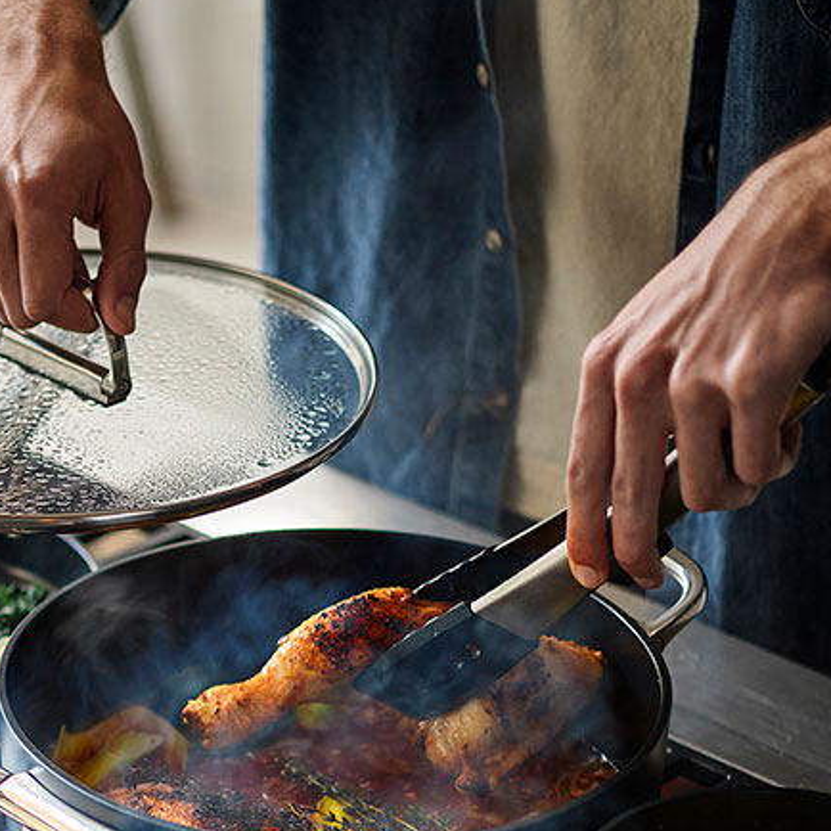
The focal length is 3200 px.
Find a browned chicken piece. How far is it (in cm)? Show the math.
Position in the image: (309, 663)
Edge pixels: (192, 734), (429, 600)
Apparent span = √((429 − 192)² + (734 − 600)²) = 272 px
Actual span ≈ 12.2 cm
Distance = focal length × actual span / apparent span = 3200 × 12.2 / 272 = 143.5 cm
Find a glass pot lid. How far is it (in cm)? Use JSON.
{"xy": [58, 399], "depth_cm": 148.0}
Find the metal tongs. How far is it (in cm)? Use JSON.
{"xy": [539, 579], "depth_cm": 136.9}
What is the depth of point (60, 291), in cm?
146.1
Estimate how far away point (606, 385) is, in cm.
132.8
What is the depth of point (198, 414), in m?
1.469
